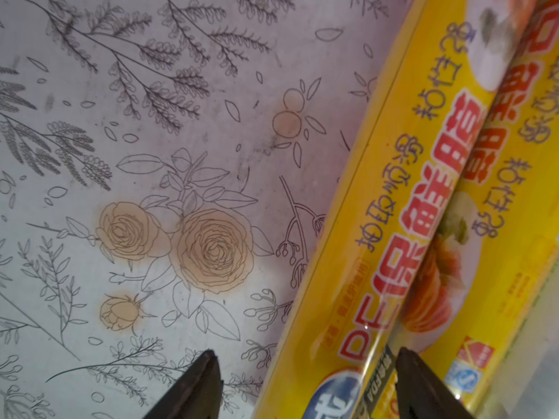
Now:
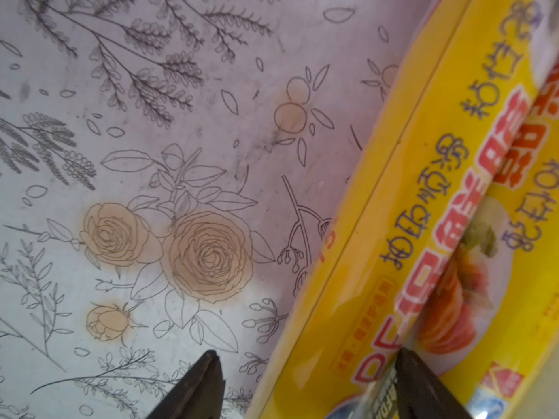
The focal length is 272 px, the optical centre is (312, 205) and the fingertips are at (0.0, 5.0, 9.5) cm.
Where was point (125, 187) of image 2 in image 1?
[138, 188]
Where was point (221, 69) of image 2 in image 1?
[225, 82]
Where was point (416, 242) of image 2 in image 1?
[384, 227]
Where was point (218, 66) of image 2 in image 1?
[223, 79]
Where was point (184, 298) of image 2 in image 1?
[190, 289]
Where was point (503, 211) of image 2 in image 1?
[472, 204]
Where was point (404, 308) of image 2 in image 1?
[379, 287]
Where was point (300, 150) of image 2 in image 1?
[295, 153]
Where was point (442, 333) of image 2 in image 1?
[423, 314]
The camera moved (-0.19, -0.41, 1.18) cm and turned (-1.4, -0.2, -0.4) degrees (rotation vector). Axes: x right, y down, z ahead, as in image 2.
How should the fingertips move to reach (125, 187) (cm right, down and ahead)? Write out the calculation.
Match in image 1: (138, 188)
Lens distortion: small
Corrected for the turn = (138, 188) rotated by (1.4, 0.2, 0.4) degrees = (139, 180)
Parallax in x = 139 - 125 = 14 px
Pixels from centre = 139 - 312 = -173 px
Depth = (focal length * move right - pixels from centre * move ahead) / parallax = (272 * (-0.19) - (-173) * 1.18) / 14 = (-51.68 - (-204.14)) / 14 = 152.46 / 14 = 10.9 cm
Right of the camera = (x - centre x) * depth / focal length = (125 - 312) * 10.9 / 272 = -7.5 cm
Down from the camera = (y - centre y) * depth / focal length = (187 - 205) * 10.9 / 272 = -0.7 cm
Offset = (right, down, depth) - fingertips = (-7.5, -0.7, 10.9) - (0.0, 5.0, 9.5) = (-7.5, -5.7, 1.4) cm
Would the fingertips close on that exact spot? no
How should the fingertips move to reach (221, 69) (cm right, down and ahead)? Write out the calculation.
Match in image 1: (225, 82)
Lens distortion: small
Corrected for the turn = (225, 82) rotated by (1.4, 0.2, 0.4) degrees = (226, 73)
Parallax in x = 226 - 221 = 5 px, too small to triangulate
Depth ~ 10.2 cm
Right of the camera ~ -3.4 cm
Down from the camera ~ -4.8 cm
Offset = (right, down, depth) - fingertips = (-3.4, -4.8, 10.2) - (0.0, 5.0, 9.5) = (-3.4, -9.8, 0.7) cm
Would the fingertips close on that exact spot? no
